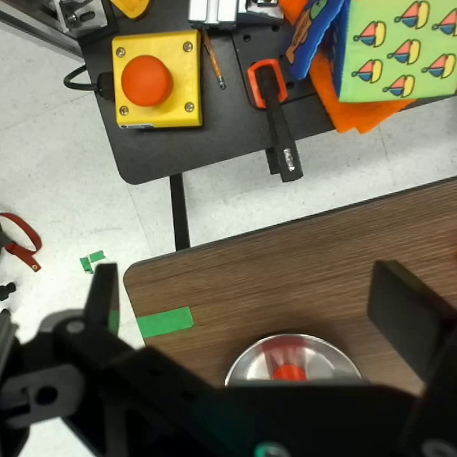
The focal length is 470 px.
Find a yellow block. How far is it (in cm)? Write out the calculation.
Position in the image: (161, 45)
Endpoints: (156, 33), (159, 127)
Apparent span = √((159 - 156)² + (127 - 33)²) = 94 px
True span ≈ 9.1 cm
Depth = focal length · true span / apparent span = 470 · 9.1 / 94 = 45.5 cm
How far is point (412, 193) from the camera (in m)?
0.436
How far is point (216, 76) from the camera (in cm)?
48.9
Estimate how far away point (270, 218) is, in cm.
115.1
